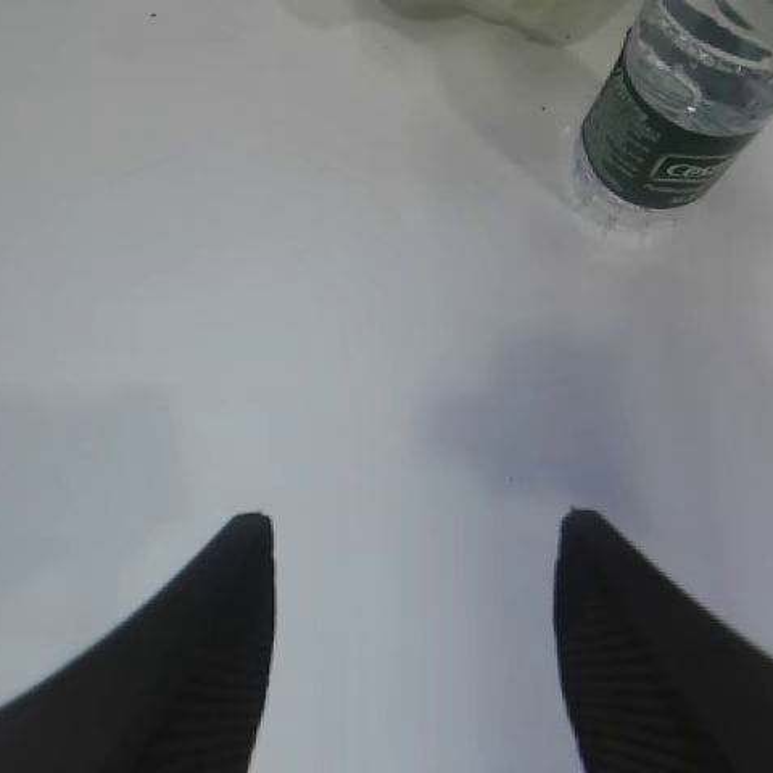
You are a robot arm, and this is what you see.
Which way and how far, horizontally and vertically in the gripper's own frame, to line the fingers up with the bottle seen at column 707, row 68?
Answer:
Right: 9.5 cm, then up: 6.9 cm.
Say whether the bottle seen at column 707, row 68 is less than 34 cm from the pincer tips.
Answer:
Yes.
